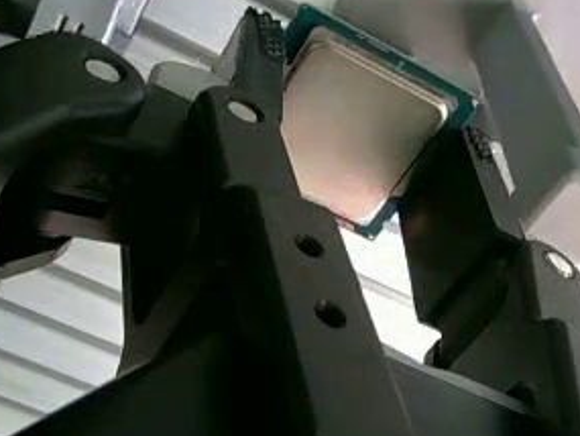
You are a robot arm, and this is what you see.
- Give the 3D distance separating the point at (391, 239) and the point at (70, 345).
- about 0.205 m
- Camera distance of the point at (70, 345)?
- about 0.490 m
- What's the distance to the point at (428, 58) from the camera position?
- about 0.362 m
